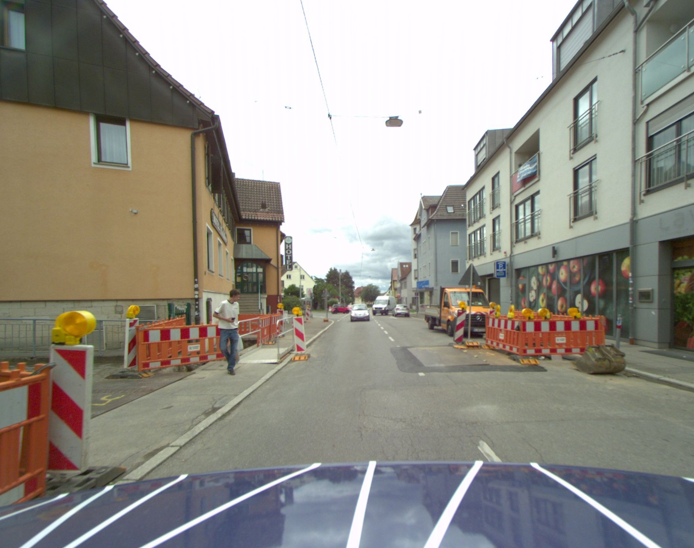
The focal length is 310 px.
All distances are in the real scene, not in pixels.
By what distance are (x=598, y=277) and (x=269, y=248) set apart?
19.8 m

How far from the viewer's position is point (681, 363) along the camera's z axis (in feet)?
22.7

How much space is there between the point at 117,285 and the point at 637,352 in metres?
15.1

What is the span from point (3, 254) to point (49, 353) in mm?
2690

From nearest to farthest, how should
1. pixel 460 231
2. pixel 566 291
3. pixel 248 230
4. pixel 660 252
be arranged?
pixel 660 252
pixel 566 291
pixel 248 230
pixel 460 231

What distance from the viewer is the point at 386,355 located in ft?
31.7

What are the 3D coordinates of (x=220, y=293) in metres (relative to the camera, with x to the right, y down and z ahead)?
(-5.26, 0.90, 13.85)

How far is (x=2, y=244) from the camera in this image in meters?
8.88

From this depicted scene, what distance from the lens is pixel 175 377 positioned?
835 cm

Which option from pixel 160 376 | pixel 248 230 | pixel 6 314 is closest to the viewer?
pixel 160 376

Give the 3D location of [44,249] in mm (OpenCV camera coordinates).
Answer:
(-7833, -561, 9097)

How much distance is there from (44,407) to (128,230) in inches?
323

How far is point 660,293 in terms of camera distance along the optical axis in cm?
818

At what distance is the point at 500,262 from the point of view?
18.1 m

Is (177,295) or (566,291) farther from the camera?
(566,291)

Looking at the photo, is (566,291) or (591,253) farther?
(566,291)

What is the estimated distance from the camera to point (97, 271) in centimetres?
932

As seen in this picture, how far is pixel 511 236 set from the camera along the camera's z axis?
17.6 m

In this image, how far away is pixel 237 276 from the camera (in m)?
21.3

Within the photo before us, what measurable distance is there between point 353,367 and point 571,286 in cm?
1034

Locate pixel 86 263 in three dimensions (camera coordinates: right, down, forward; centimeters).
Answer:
(-699, -24, 928)

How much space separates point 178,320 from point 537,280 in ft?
50.5

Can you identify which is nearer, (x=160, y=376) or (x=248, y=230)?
(x=160, y=376)
